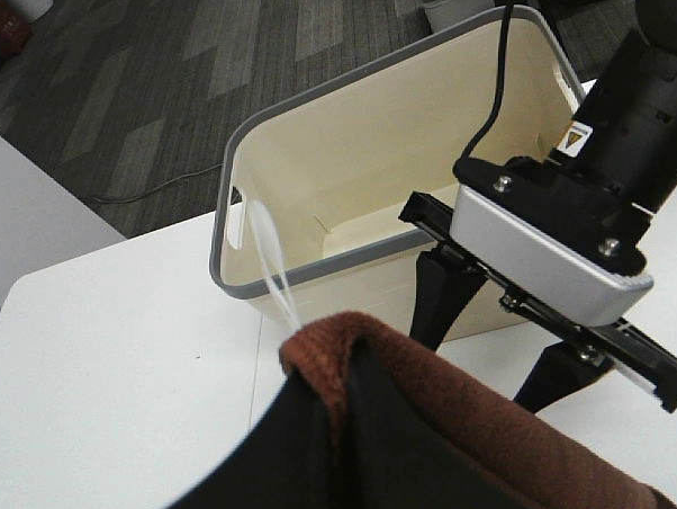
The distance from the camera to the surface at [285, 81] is two hundred forty-seven centimetres.
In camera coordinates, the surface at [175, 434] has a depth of seventy-one centimetres.
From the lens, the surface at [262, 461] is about seven centimetres away.
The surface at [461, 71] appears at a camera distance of sixty-one centimetres.
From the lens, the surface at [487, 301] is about fifty-four centimetres away.
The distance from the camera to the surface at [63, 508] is seventy-two centimetres.
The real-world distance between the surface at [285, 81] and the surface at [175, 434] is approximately two hundred three centimetres.
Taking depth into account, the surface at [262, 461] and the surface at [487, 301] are forty-nine centimetres apart.
